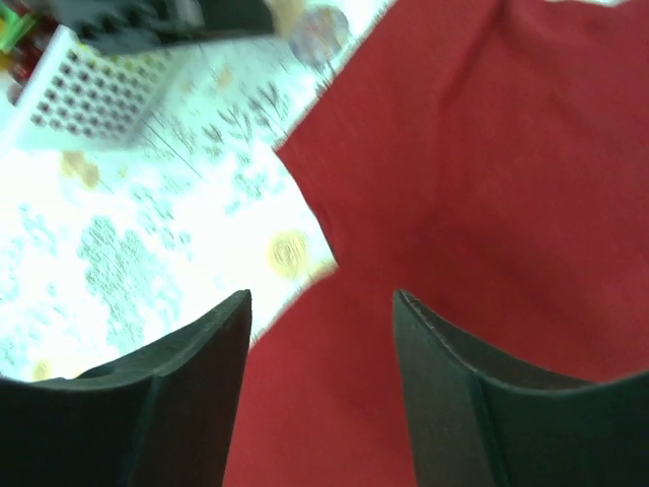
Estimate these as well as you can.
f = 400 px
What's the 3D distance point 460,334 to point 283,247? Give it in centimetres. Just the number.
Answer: 20
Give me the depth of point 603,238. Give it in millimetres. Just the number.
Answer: 196
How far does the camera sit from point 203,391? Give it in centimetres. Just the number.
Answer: 9
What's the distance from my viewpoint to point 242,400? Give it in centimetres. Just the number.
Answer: 28
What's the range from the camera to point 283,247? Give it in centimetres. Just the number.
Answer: 28
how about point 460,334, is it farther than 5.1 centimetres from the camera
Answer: Yes.
